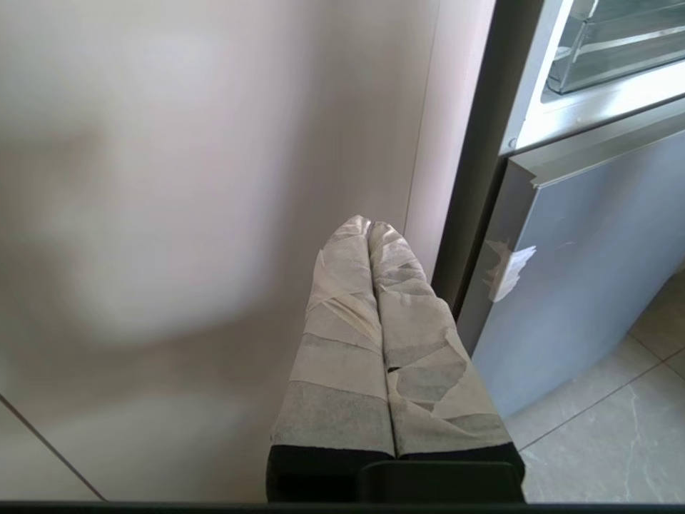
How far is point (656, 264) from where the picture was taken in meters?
0.904

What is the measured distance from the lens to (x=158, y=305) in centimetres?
45.3

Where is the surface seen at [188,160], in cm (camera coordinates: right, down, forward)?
(-12.4, -7.7, 37.0)

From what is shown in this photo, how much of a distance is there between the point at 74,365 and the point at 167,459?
271 millimetres

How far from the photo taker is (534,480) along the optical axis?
1056 millimetres

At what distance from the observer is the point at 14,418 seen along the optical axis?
0.460m

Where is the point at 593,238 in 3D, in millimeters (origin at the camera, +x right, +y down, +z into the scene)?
(346, -26, 666)

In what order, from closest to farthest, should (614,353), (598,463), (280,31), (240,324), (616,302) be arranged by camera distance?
(280,31) → (240,324) → (616,302) → (598,463) → (614,353)

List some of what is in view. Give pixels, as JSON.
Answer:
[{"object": "clear drawer", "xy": [648, 43]}]

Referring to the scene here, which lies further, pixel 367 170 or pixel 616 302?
pixel 616 302

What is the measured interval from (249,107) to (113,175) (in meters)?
0.116

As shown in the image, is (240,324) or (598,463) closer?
(240,324)

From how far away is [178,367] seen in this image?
0.525 metres

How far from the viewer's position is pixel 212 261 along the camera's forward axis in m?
0.452

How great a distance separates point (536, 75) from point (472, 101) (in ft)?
0.223

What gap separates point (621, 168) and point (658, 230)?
29.4 cm

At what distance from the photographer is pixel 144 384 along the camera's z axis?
0.517 metres

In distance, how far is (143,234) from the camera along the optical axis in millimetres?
394
